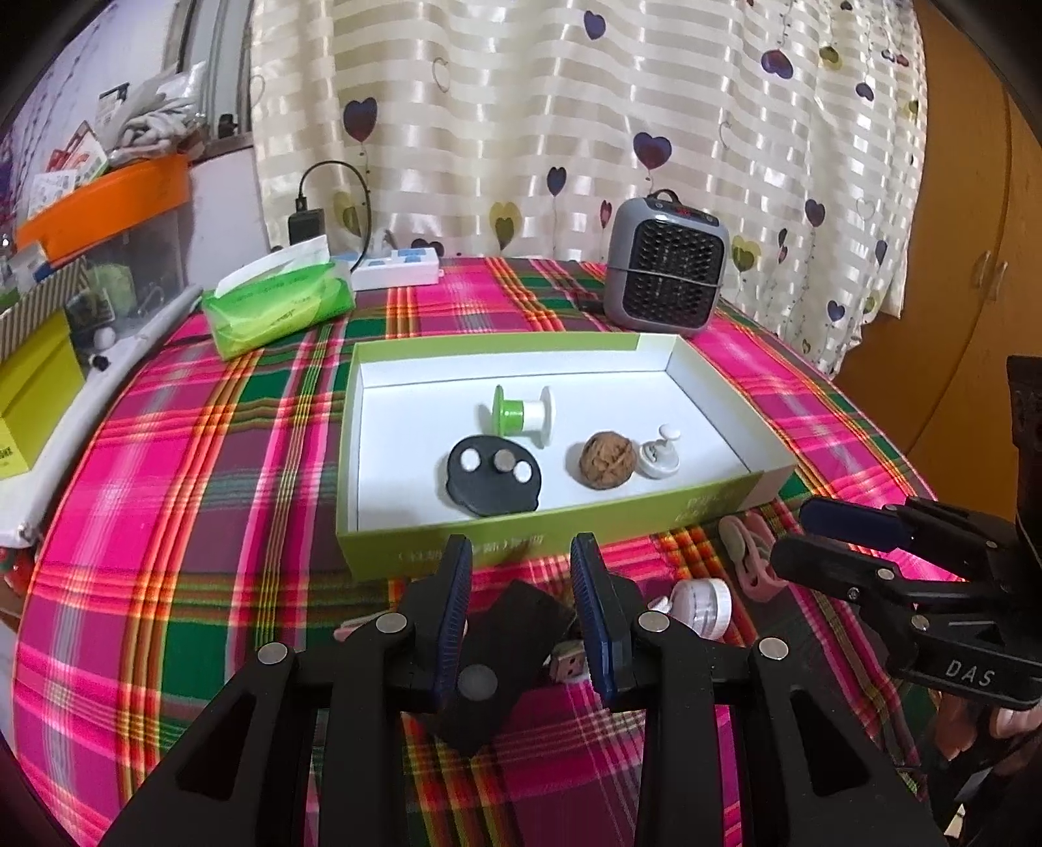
Seen from the camera, does the walnut have to move closer or farther to get over to the green box seen at (627,359)?
=> Farther
Would the gripper, opening to 4 cm, be too small for the walnut? Yes or no?
=> No
Depth from the camera, the pink clip as reference: is the green box seen at (627,359) farther or closer?
=> Farther
